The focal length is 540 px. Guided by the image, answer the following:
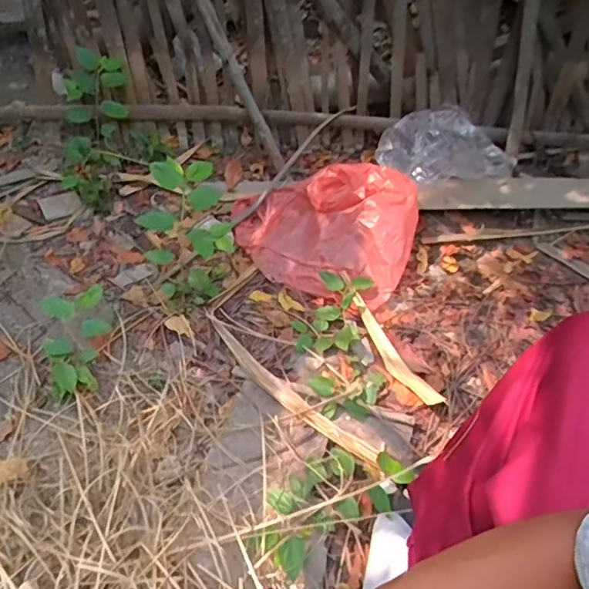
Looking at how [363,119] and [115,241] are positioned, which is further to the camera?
[363,119]

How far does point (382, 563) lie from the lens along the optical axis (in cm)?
67.7

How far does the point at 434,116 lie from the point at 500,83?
0.588ft

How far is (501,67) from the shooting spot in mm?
1285

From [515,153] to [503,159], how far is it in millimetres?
39

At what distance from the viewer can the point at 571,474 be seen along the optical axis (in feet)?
1.65

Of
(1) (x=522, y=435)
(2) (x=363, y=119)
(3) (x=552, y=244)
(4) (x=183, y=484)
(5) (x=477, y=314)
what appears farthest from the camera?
(2) (x=363, y=119)

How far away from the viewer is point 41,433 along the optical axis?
2.712ft

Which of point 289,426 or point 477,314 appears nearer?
point 289,426

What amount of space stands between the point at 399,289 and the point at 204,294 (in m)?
0.40

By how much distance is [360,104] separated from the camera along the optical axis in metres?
1.37

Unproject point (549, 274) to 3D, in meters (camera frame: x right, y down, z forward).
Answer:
(0.543, -0.042, 1.155)

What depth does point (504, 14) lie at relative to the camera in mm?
1273

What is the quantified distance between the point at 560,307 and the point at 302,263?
53.4cm

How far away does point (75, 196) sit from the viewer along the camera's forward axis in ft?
4.13

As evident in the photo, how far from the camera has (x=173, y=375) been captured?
934 millimetres

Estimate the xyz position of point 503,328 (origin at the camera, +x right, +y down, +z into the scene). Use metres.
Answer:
(0.410, 0.067, 1.066)

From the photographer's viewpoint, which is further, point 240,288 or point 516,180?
point 516,180

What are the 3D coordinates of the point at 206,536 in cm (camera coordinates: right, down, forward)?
(-11.3, 31.4, 70.2)

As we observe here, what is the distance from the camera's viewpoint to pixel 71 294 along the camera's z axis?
1.07m

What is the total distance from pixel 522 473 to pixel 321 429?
0.38 m

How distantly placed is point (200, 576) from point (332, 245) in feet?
2.19

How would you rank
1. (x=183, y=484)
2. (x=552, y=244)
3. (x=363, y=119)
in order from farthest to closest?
(x=363, y=119)
(x=552, y=244)
(x=183, y=484)
